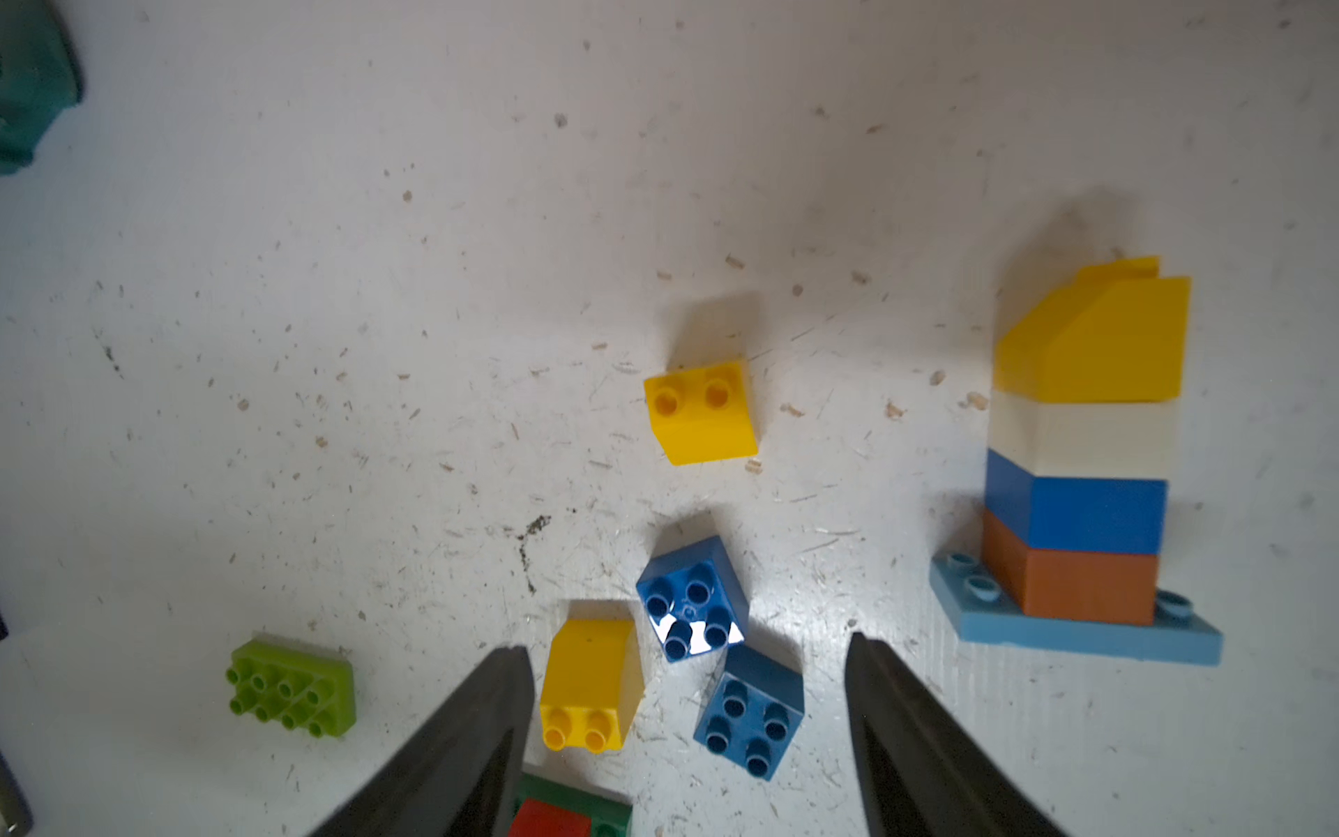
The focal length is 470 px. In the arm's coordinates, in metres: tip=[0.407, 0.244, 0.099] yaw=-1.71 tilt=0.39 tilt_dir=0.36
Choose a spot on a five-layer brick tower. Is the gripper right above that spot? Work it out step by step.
Five-layer brick tower: pixel (1080, 471)
Going straight down, the gripper lands at: (728, 518)
Gap right in the image ≈ 0.099 m
Gap up in the image ≈ 0.032 m
Image right, in the arm's axes = (cos(yaw), sin(yaw)) = (cos(-1.71), sin(-1.71)) = (-0.139, -0.990)
Image up, in the arm's axes = (-sin(yaw), cos(yaw)) = (0.990, -0.139)
Move = gap right * image right + gap up * image up = 0.099 * (-0.139, -0.990) + 0.032 * (0.990, -0.139) = (0.018, -0.102) m
Goal = tip + move = (0.407, 0.244) + (0.018, -0.102) = (0.425, 0.142) m
Distance to move = sqrt(0.018^2 + (-0.102)^2) = 0.104 m
Lined up (within 0.02 m)? 0.104 >= 0.02, so no
